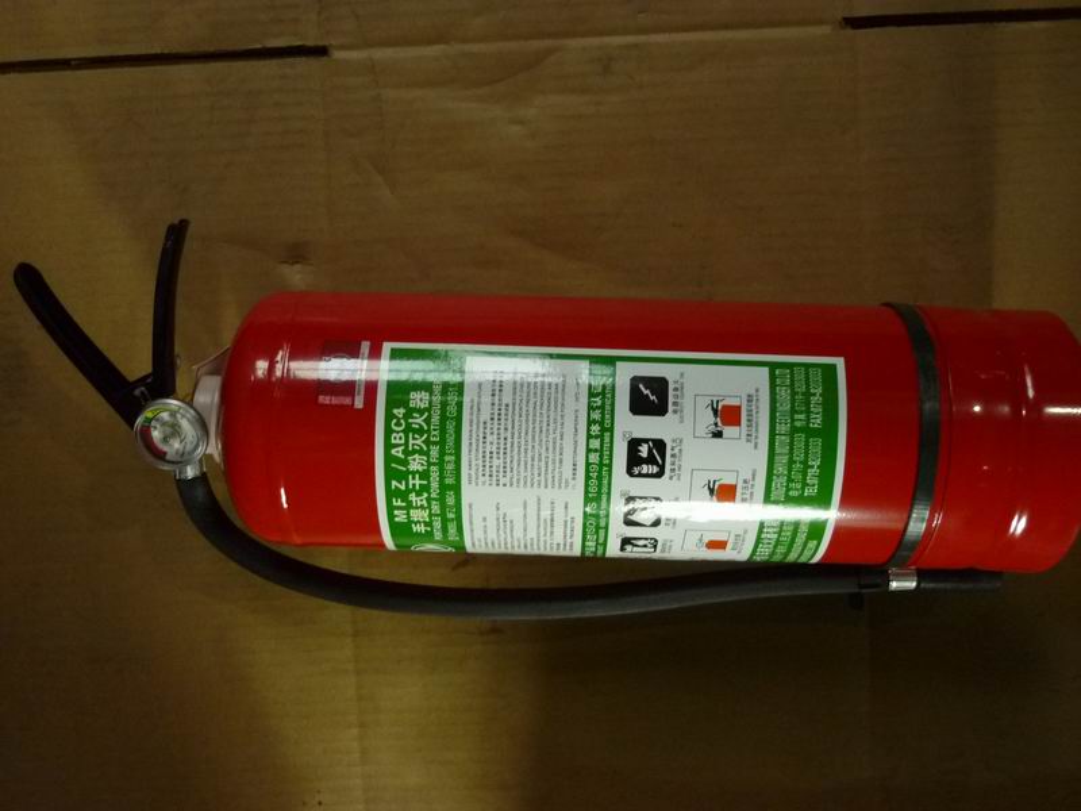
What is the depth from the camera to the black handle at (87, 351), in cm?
53.7
